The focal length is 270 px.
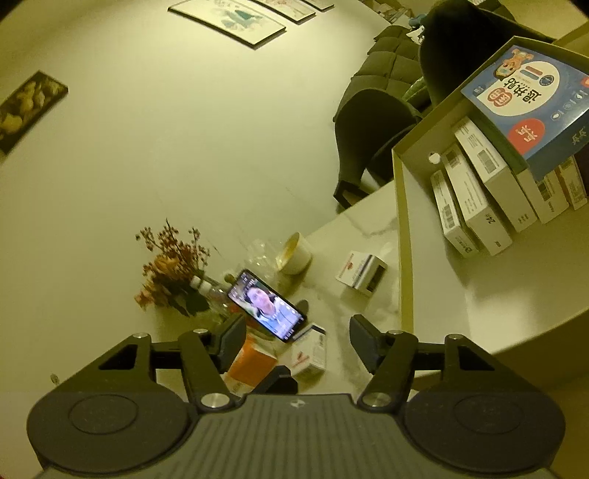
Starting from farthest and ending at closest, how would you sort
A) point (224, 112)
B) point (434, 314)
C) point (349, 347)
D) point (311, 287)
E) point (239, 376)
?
point (224, 112) → point (311, 287) → point (239, 376) → point (349, 347) → point (434, 314)

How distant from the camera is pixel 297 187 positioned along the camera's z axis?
1.141 m

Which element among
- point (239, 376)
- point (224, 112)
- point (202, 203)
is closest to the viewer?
point (239, 376)

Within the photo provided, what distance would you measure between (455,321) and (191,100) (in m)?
1.243

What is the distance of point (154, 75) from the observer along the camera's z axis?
95.0 centimetres

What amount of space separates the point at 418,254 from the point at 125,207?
0.905 m

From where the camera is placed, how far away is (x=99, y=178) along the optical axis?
30.09 inches

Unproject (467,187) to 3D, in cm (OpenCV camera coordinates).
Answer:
(17.3, -6.9, 23.5)

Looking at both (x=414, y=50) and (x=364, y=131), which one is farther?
(x=414, y=50)

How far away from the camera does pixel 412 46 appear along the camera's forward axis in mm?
1860

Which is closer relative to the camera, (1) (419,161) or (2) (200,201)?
(1) (419,161)

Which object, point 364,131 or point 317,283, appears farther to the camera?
point 364,131

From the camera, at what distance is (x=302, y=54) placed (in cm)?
147.6

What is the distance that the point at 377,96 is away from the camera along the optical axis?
3.148ft

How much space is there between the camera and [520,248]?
20.8cm

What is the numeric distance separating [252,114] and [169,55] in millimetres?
596

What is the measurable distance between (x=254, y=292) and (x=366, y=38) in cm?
286.3

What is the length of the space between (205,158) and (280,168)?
320 mm

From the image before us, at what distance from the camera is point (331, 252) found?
621 millimetres

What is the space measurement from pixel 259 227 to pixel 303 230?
0.188 meters

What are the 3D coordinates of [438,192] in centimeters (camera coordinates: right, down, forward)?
(16.9, -7.5, 29.3)

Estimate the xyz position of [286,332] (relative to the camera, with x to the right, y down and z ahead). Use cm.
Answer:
(-2.1, 15.6, 54.1)

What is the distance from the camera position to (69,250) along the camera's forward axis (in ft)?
2.186
